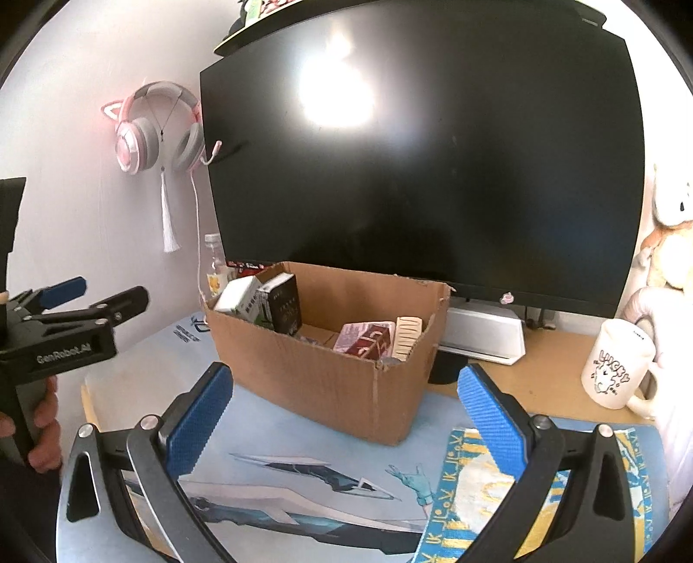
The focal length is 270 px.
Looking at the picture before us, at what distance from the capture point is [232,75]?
0.27 meters

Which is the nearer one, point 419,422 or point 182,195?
point 419,422

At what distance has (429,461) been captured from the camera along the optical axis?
19.2 cm

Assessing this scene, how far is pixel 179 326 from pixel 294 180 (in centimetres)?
33.6

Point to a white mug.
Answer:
[617,368]

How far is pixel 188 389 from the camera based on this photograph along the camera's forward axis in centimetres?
27.8

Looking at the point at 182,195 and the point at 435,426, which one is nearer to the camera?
the point at 435,426

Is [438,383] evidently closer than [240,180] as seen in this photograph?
Yes

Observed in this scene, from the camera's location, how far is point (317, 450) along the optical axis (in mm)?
211

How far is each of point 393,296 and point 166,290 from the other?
1.394 feet

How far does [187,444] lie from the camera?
0.204ft

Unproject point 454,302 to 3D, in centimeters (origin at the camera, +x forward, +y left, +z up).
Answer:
(32.6, -14.2, -1.8)

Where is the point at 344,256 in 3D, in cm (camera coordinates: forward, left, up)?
(33.9, 0.1, 4.1)

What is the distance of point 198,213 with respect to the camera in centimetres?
42.8

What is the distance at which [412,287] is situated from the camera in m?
0.30

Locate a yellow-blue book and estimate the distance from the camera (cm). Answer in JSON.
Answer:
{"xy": [498, 490], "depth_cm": 14.6}

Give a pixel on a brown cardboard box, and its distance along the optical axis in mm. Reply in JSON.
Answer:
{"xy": [329, 386], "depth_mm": 199}

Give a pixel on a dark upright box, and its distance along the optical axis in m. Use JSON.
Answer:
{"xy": [284, 310], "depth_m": 0.260}

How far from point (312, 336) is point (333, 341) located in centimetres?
3.5

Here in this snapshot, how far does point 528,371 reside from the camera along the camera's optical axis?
28.1 cm

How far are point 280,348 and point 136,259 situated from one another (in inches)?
15.03
